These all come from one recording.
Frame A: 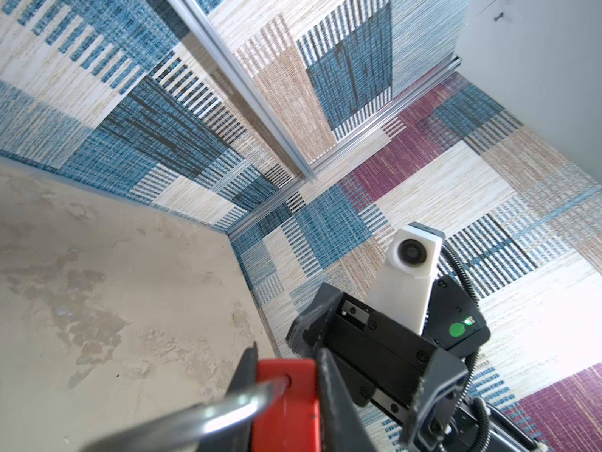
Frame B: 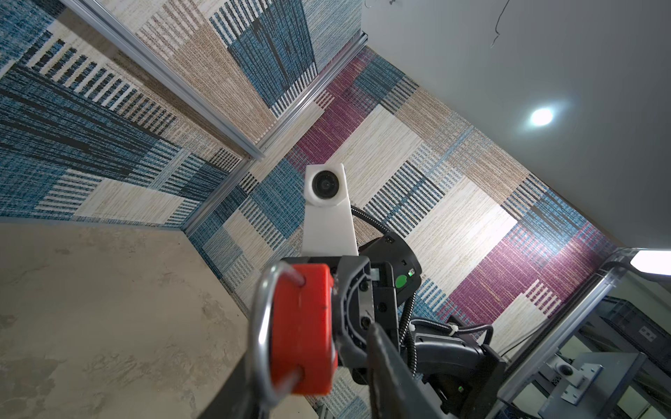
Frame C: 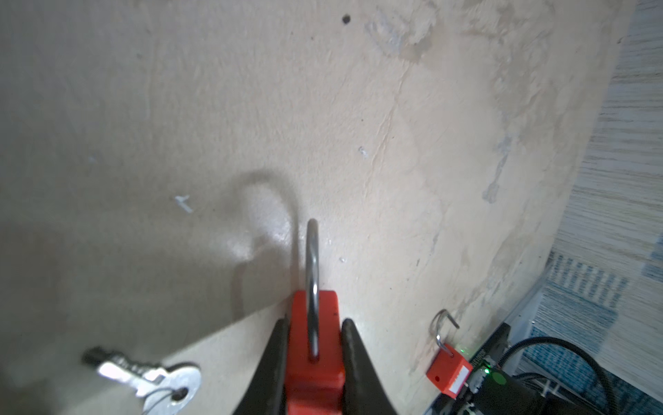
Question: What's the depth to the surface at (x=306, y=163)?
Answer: 3.8 inches.

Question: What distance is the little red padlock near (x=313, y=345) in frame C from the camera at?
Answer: 2.9 inches.

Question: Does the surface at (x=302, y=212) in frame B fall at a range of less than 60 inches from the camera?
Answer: Yes.

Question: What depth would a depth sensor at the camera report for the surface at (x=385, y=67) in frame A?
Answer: 27.3 inches.

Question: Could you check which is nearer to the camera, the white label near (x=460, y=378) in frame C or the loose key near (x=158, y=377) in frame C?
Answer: The loose key.

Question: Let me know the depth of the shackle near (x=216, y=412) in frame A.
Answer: 2.4 inches.

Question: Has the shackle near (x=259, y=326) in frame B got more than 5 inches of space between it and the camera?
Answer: No.

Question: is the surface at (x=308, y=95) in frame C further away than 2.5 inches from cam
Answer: Yes.

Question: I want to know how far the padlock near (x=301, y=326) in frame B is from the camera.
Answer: 3.1 inches.

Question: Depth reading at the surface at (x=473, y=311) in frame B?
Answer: 27.6 inches.

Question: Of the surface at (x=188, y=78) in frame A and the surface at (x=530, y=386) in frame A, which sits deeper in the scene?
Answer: The surface at (x=530, y=386) in frame A.

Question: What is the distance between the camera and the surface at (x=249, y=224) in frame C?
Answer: 3.5 inches.

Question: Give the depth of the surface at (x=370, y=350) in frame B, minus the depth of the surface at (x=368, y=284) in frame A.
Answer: -27.4 inches.

